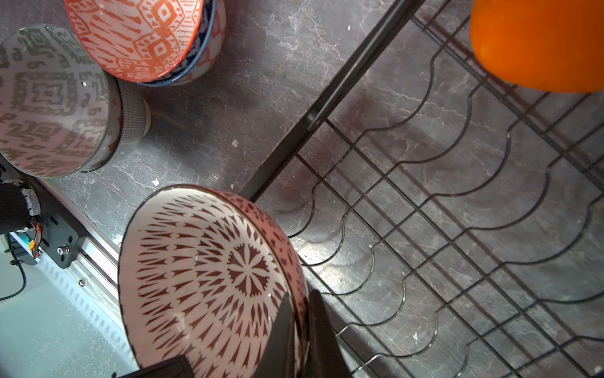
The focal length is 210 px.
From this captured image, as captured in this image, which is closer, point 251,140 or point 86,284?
point 251,140

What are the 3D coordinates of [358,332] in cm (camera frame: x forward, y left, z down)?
(22.0, -6.2, 14.4)

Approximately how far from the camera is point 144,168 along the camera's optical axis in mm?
257

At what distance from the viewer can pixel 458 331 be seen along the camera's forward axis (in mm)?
197

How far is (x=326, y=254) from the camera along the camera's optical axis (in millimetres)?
217

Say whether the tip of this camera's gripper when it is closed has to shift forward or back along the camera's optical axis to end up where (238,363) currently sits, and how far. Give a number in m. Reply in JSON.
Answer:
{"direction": "forward", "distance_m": 0.028}

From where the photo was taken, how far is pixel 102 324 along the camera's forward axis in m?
0.311

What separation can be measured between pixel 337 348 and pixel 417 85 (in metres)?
0.190

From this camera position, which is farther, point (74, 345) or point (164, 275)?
point (74, 345)

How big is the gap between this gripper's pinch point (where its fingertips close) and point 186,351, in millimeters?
85

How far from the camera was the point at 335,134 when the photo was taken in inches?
7.85

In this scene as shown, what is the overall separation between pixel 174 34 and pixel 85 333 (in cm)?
42.1

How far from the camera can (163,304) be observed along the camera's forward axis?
0.130 metres

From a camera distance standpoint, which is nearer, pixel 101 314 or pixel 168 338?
pixel 168 338

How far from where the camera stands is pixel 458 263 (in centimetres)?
18.9

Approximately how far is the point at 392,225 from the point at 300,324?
151 mm

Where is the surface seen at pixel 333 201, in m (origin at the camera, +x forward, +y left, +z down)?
(0.208, -0.034, 0.016)

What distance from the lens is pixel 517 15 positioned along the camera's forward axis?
0.114 meters

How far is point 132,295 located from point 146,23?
0.217m

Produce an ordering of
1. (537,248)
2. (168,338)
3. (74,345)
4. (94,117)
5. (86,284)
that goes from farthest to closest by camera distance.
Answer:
(74,345), (86,284), (94,117), (537,248), (168,338)

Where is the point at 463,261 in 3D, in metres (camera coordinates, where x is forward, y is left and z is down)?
(0.188, -0.146, 0.065)

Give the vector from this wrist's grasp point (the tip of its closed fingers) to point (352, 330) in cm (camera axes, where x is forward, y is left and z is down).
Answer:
(12.7, -5.8, 9.3)

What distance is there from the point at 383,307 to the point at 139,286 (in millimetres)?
206

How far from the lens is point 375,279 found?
0.209 meters

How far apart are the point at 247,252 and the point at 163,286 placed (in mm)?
54

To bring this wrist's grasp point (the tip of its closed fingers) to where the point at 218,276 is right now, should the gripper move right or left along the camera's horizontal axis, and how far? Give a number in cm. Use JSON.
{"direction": "left", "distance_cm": 5.2}

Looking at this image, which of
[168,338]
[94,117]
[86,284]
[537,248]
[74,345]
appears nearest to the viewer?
[168,338]
